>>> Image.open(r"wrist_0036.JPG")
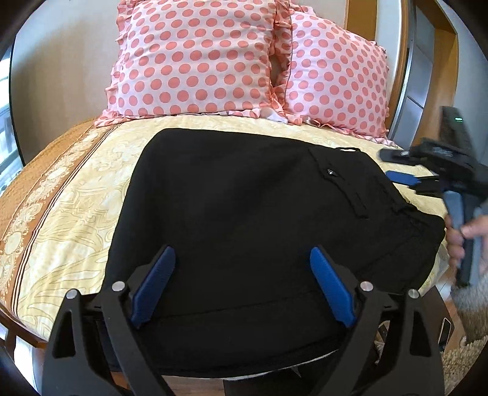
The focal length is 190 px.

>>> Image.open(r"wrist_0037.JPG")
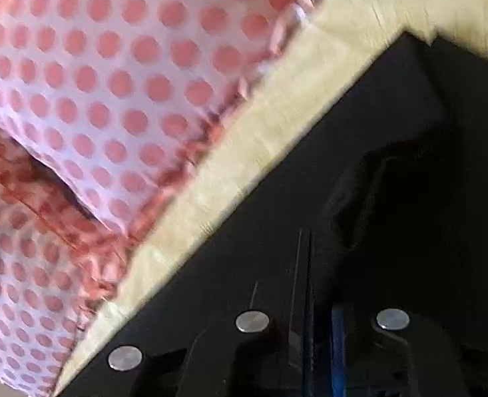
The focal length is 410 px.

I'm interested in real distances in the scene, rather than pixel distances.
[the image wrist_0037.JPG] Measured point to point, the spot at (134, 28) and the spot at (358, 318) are 381 millimeters apart.
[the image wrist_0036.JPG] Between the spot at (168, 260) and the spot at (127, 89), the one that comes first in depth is the spot at (168, 260).
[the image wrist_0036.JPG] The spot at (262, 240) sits 134 millimeters from the camera.
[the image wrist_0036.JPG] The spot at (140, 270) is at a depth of 80 millimeters.
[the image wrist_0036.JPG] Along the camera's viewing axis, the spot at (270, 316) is 91 millimeters out.
